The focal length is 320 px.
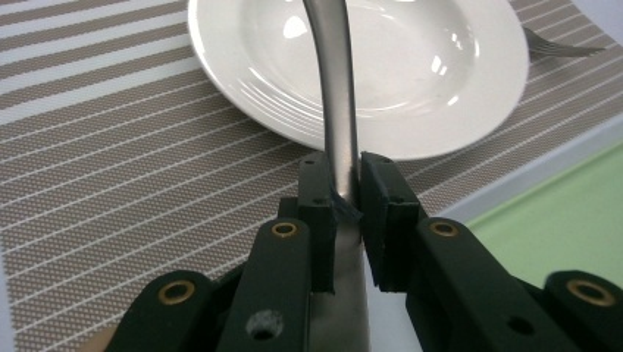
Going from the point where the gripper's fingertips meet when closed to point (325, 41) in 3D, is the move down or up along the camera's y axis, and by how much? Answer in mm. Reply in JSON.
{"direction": "up", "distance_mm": 54}

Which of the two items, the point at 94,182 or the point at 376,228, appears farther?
the point at 94,182

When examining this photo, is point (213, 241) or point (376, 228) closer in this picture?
point (376, 228)

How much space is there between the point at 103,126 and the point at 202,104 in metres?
0.057

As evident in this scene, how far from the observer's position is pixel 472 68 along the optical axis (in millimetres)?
200

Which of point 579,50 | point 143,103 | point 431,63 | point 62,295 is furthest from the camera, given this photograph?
point 579,50

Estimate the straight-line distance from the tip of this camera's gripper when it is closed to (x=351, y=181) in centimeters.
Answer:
0.8

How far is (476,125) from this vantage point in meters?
0.169

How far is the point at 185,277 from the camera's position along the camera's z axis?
63 mm

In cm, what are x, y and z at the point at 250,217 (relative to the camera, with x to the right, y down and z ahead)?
(-3.2, 2.3, 17.0)

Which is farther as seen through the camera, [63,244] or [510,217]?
[510,217]

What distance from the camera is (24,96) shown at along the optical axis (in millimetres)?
188

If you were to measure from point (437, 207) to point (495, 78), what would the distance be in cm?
8.6

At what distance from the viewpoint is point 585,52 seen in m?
0.246

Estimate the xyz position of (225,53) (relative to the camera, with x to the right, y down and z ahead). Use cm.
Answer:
(-4.7, -6.8, 17.6)

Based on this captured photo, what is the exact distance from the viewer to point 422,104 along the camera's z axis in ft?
0.647

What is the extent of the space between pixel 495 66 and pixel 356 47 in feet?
0.295

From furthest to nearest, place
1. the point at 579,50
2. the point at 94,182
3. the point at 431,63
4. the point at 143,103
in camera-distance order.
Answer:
1. the point at 579,50
2. the point at 431,63
3. the point at 143,103
4. the point at 94,182

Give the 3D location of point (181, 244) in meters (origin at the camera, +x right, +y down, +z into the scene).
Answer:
(-0.065, 0.035, 0.160)

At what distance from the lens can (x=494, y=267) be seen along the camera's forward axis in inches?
2.37

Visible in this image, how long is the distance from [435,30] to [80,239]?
0.258 meters

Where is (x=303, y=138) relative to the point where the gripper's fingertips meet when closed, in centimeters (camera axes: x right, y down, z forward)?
(-1.4, -2.4, 4.0)

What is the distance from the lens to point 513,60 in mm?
193

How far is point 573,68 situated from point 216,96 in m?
0.272

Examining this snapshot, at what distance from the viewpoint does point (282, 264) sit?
6.2 centimetres

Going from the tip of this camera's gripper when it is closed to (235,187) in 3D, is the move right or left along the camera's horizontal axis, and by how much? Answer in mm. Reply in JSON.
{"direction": "left", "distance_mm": 52}

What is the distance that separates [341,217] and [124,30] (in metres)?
0.214
